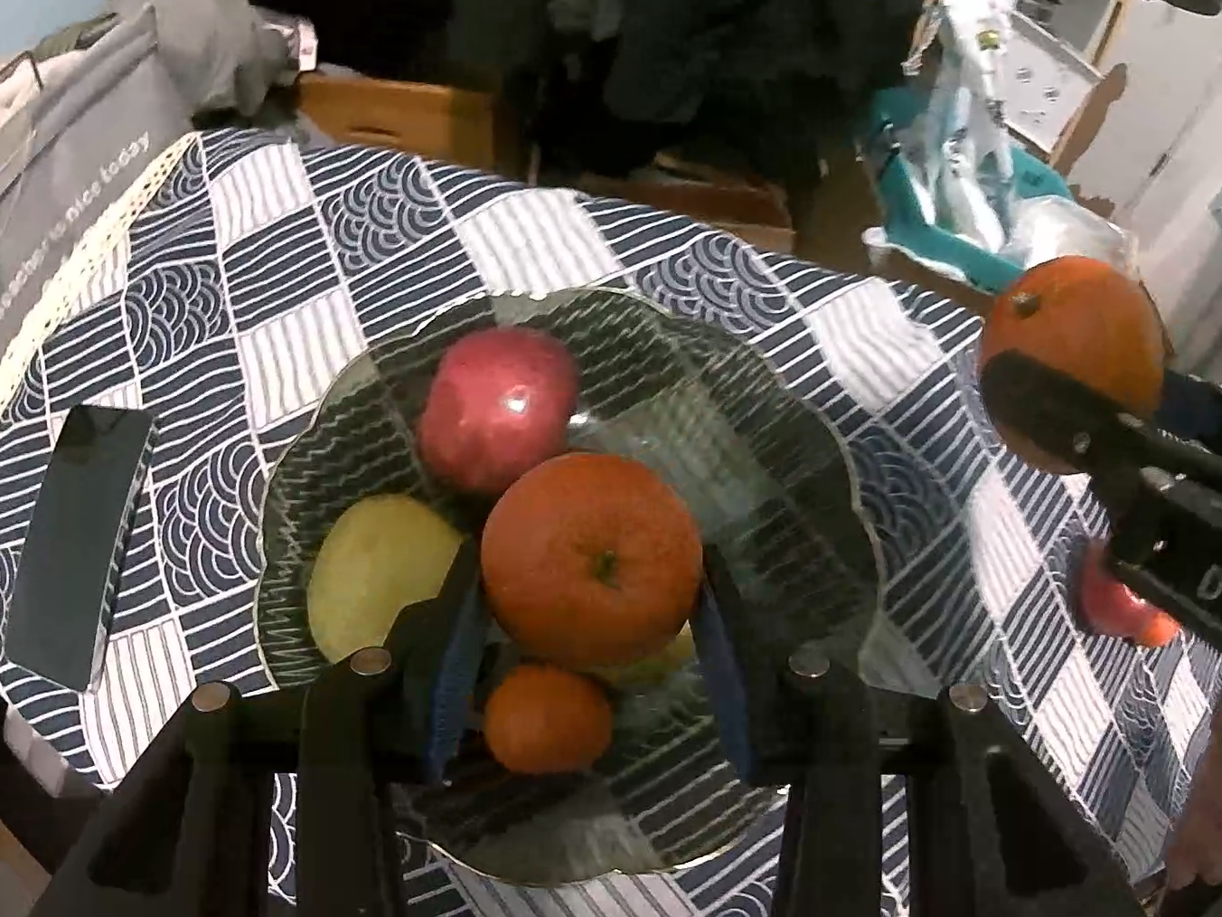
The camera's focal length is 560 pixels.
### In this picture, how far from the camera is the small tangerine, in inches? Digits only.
6.8

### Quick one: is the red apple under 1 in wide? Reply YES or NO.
NO.

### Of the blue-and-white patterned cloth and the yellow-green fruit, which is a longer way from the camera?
blue-and-white patterned cloth

